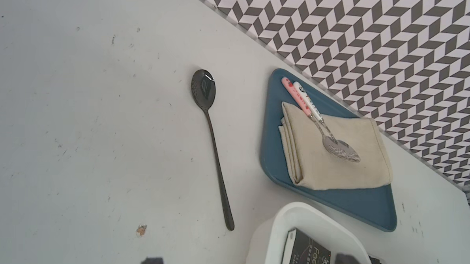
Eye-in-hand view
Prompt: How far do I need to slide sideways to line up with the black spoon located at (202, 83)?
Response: It's 0.042 m left.

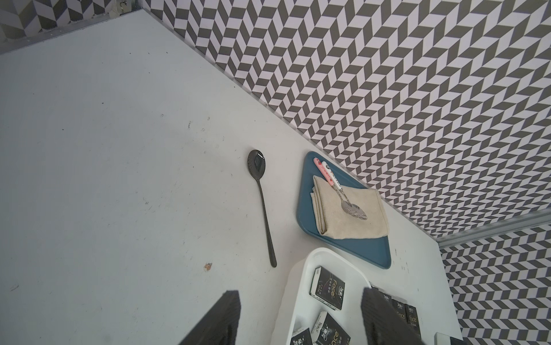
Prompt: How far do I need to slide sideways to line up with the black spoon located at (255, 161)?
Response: It's 0.065 m left.

